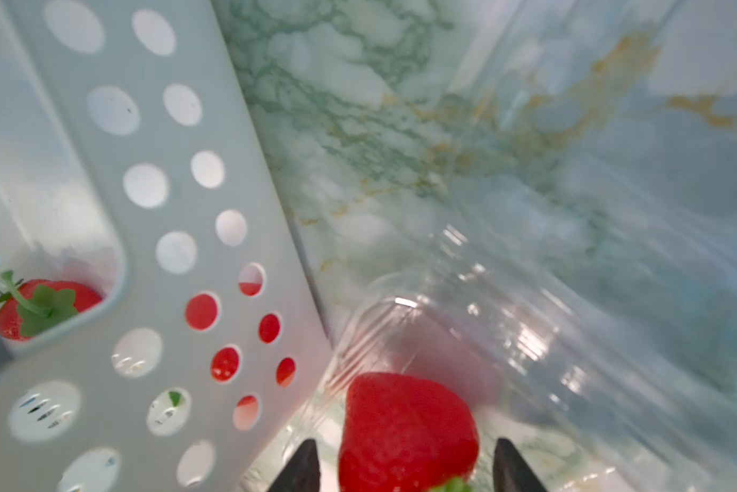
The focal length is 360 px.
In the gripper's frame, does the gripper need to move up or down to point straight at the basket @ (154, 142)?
Up.

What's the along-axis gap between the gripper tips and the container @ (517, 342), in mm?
11 mm.

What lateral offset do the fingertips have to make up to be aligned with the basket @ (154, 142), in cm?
5.0 cm left.

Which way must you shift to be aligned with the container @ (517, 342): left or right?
Right.

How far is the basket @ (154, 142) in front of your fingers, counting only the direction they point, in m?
0.014 m.

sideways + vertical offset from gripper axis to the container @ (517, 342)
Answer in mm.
32 mm right / 29 mm up.

